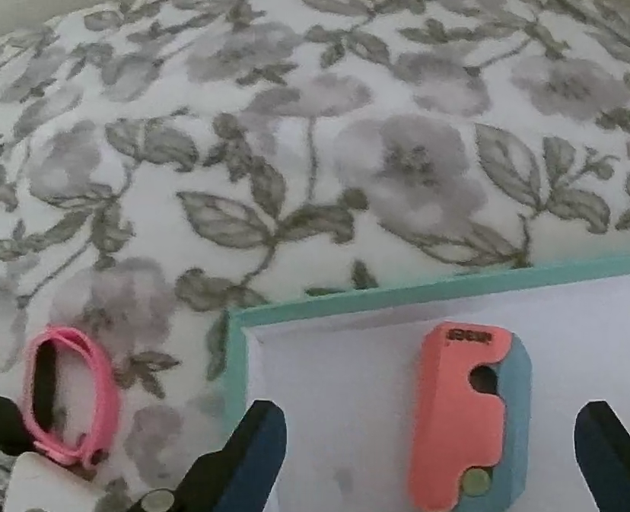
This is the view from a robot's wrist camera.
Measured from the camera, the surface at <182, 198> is 23.7 centimeters away.
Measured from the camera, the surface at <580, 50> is 25.5 centimeters away.
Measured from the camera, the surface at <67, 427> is 19.2 centimeters away.
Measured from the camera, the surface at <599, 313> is 17.2 centimeters away.
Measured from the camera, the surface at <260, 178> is 23.6 centimeters away.
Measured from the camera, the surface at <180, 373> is 19.5 centimeters away.
